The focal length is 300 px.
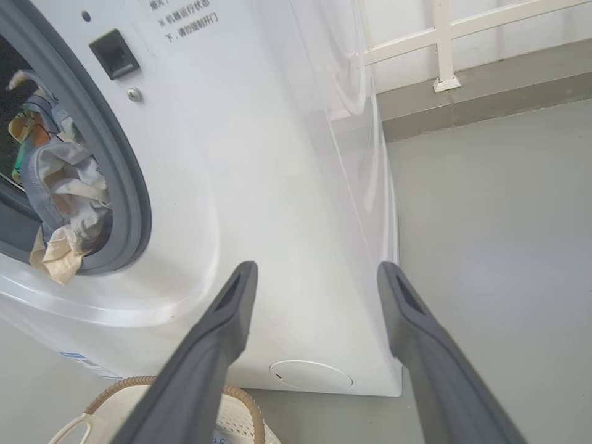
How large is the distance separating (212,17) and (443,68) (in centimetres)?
81.7

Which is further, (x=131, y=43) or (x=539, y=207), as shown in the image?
(x=539, y=207)

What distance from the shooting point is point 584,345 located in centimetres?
32.4

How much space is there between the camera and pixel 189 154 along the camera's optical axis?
0.594ft

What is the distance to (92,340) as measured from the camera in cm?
42.4

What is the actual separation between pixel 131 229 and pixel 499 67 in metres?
0.948

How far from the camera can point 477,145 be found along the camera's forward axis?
0.659m

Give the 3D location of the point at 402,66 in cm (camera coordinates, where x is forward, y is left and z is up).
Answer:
(81.6, -29.2, 42.6)

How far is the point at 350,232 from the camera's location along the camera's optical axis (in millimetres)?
196

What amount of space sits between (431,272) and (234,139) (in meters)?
0.428

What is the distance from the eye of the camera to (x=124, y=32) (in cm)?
14.7

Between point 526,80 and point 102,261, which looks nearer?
point 102,261

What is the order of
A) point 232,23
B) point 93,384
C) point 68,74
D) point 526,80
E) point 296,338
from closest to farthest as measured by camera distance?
point 232,23
point 68,74
point 296,338
point 93,384
point 526,80

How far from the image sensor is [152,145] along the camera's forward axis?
0.626 ft

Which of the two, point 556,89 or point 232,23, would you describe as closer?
point 232,23

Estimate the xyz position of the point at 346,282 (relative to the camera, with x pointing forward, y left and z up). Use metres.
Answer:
(0.207, -0.035, -0.041)

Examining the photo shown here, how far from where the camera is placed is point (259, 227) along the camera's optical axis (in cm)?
18.9

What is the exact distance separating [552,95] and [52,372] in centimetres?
124.8

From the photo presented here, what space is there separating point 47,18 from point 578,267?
58.8 centimetres

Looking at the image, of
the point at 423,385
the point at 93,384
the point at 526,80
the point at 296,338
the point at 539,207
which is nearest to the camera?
the point at 423,385

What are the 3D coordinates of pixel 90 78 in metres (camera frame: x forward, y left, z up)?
(0.174, 0.116, 0.082)

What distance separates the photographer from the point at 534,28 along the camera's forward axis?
28.99 inches

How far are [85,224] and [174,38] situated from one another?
0.247 meters
